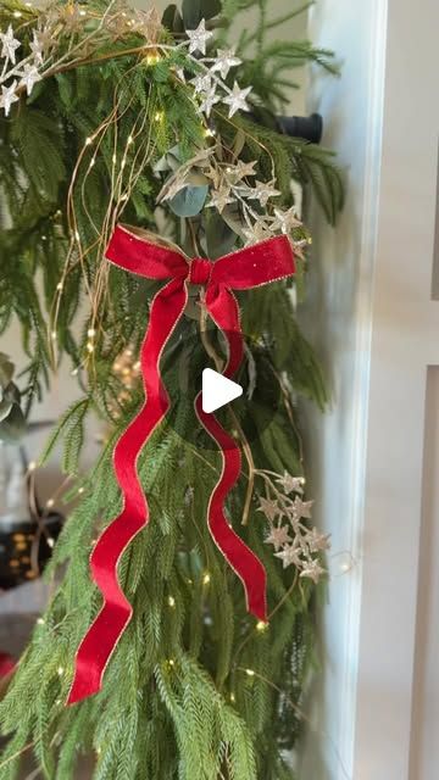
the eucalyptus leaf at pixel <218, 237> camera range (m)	1.2
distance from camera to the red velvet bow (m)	1.1
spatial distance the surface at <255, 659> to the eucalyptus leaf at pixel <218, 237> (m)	0.5
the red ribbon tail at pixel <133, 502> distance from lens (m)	1.1
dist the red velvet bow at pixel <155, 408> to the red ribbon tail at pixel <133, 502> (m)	0.1
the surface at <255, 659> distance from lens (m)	1.3
